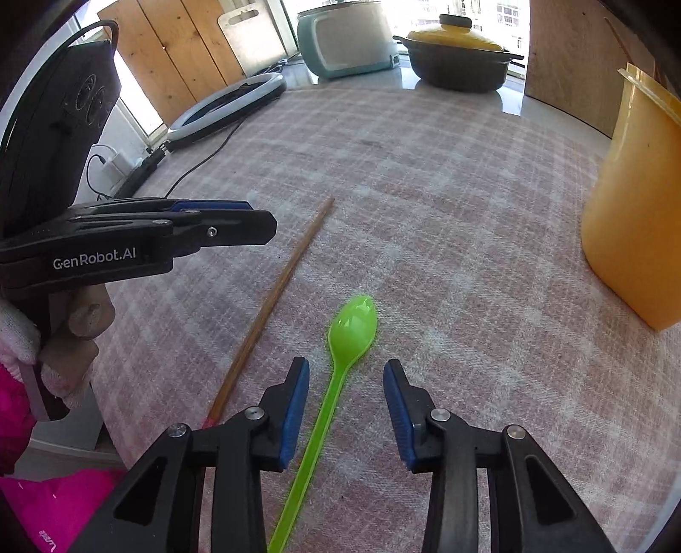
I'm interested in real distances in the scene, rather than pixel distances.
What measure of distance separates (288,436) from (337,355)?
64 mm

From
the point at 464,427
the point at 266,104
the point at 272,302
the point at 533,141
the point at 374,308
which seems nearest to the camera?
the point at 464,427

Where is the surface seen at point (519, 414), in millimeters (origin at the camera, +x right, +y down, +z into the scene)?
(92, 62, 104)

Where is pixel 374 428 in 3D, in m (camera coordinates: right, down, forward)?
(0.016, 0.067, 0.120)

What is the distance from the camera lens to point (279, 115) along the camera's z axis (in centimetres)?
30.0

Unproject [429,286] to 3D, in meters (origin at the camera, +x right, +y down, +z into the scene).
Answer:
(0.050, -0.005, 0.147)

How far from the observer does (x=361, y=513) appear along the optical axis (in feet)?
0.327

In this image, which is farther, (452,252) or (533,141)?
(533,141)

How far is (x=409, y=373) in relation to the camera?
0.422 feet

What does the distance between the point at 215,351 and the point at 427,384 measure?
5.26 inches

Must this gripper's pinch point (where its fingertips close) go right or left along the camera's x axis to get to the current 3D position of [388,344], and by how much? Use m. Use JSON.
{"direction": "right", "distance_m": 0.023}

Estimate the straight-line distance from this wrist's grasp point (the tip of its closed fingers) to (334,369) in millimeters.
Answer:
8

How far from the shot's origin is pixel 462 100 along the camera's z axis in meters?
0.241

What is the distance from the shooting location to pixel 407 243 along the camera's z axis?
0.163m

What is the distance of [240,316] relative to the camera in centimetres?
16.6

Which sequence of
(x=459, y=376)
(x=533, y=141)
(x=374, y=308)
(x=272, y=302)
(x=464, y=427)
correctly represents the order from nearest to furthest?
(x=464, y=427), (x=459, y=376), (x=374, y=308), (x=272, y=302), (x=533, y=141)

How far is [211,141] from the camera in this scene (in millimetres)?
320

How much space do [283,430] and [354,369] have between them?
6.8 cm

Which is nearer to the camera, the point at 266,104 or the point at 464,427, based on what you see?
the point at 464,427

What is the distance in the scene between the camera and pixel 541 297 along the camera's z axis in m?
0.127

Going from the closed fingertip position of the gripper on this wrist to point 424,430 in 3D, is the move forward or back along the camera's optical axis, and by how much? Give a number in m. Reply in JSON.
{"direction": "back", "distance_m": 0.057}

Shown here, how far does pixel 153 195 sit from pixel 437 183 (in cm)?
38.0

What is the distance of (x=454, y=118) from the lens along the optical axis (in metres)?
0.221

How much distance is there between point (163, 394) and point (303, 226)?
16.7 centimetres

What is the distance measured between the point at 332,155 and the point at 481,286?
6.99 inches

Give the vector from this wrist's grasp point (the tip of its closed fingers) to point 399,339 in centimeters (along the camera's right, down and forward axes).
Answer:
(2.9, -1.3, 0.8)

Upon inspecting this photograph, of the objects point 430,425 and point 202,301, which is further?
point 202,301
